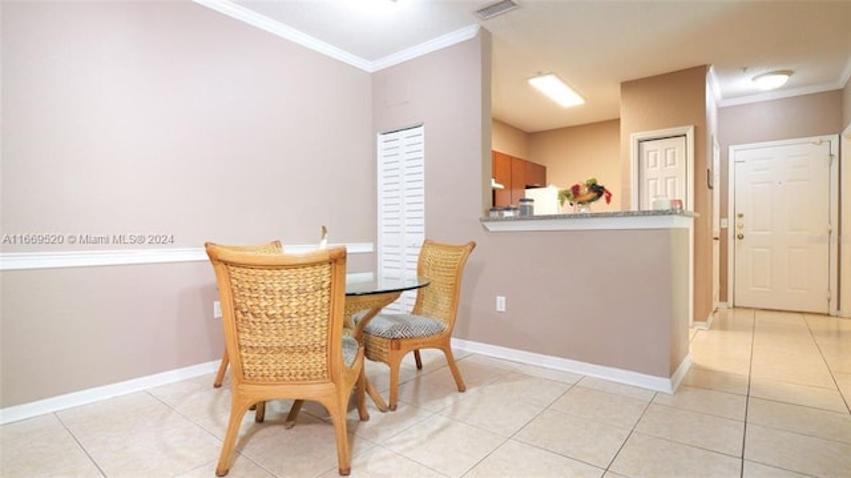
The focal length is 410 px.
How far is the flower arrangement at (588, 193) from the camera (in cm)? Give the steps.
Opposite edges: (557, 195), (610, 191)
Real size ≈ 38.0 cm
Size in pixels = sqrt((610 - 557)^2 + (195 - 191)^2) = 53 px
Depth = focal length * real size / size in pixels = 410 * 38.0 / 53 = 294.0 cm
